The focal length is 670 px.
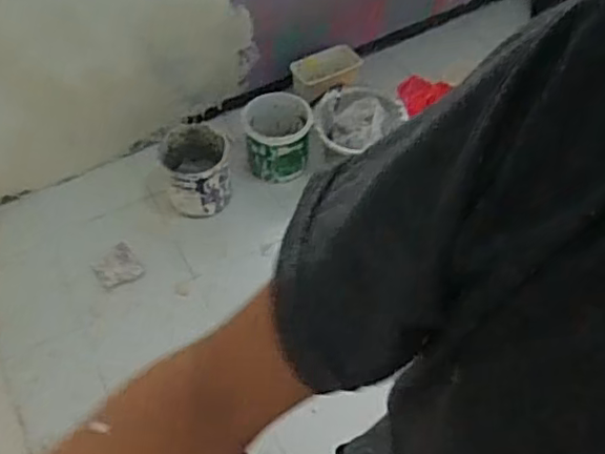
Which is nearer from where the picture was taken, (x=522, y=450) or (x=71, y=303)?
(x=522, y=450)

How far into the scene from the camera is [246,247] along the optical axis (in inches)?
76.62

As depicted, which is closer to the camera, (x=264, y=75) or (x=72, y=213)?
(x=72, y=213)

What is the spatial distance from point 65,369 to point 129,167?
0.623m

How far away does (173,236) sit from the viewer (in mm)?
1873

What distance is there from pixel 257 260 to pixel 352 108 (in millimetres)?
526

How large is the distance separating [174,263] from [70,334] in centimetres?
33.6

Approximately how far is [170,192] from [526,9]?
1.692 metres

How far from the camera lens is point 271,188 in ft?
6.483

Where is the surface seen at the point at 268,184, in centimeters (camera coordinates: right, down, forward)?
(-10.2, -12.6, 197.1)

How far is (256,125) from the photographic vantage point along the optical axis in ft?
6.560

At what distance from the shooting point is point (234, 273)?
181.4cm

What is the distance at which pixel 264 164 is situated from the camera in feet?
6.325

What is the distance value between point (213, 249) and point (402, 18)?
1.294m

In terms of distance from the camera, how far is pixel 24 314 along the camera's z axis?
1740 mm

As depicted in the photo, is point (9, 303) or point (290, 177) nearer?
point (9, 303)

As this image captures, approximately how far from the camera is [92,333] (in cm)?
175.3

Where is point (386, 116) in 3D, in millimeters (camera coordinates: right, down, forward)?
(246, -331, 2019)

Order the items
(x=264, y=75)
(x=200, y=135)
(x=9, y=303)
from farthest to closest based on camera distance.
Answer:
1. (x=264, y=75)
2. (x=200, y=135)
3. (x=9, y=303)

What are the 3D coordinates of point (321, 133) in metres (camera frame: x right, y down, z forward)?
(0.054, -0.271, 1.952)

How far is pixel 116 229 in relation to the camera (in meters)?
1.863

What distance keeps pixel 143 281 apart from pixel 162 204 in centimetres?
22.3

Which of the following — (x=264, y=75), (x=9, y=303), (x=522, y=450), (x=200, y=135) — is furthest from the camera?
(x=264, y=75)
